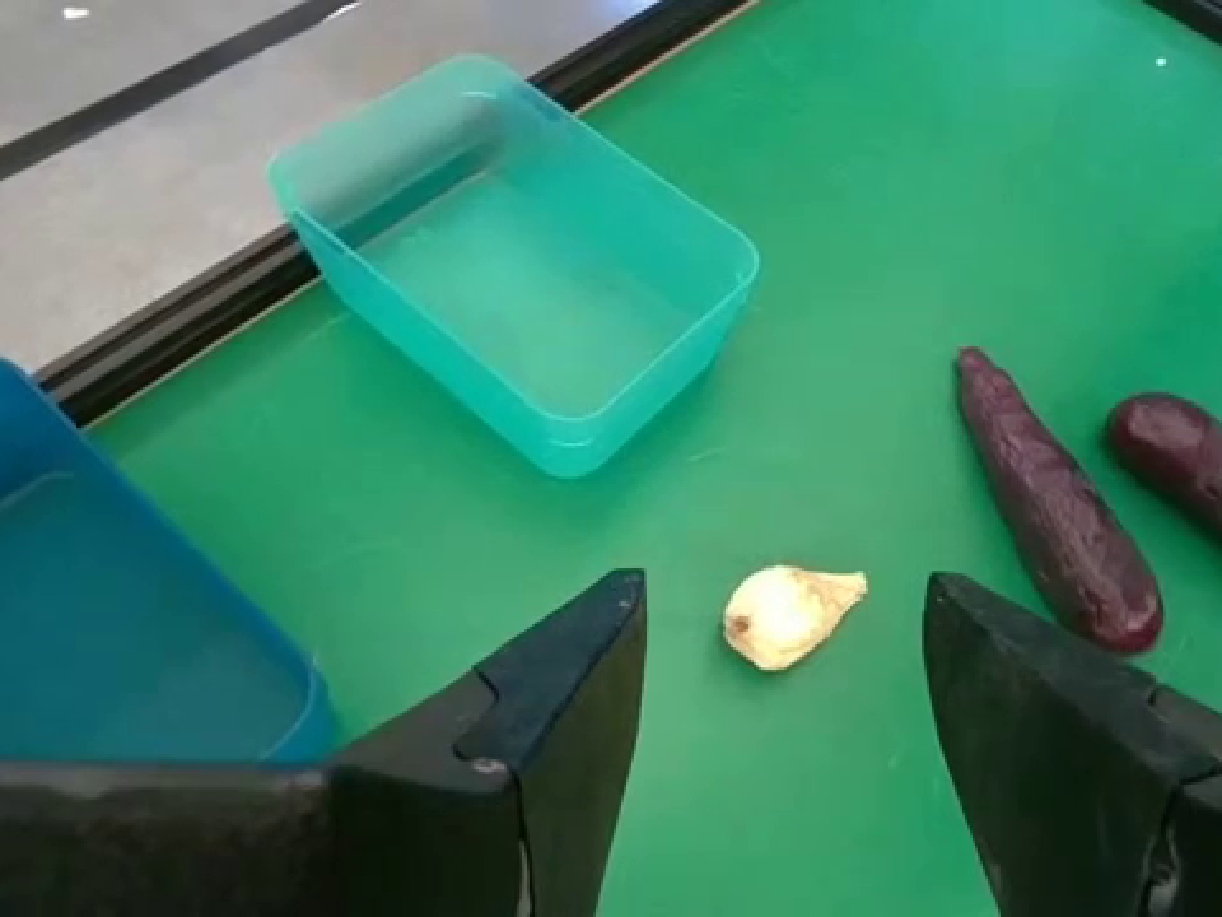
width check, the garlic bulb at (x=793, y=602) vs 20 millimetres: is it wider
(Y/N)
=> Y.
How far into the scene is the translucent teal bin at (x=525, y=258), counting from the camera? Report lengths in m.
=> 0.410 metres.
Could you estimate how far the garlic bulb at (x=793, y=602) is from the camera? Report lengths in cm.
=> 31.4 centimetres.
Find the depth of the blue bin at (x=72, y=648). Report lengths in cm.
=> 29.3 centimetres.
